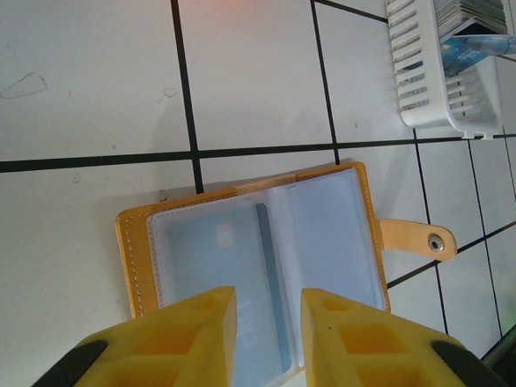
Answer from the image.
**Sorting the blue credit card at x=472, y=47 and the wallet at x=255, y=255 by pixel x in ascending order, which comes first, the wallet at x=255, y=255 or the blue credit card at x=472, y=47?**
The wallet

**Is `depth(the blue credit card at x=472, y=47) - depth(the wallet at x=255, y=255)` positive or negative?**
Positive

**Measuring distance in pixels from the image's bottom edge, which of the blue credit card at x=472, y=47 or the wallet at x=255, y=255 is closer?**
The wallet

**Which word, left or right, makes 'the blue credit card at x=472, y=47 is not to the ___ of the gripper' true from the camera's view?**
Left

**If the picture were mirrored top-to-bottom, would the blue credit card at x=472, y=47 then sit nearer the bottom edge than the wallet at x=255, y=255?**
Yes

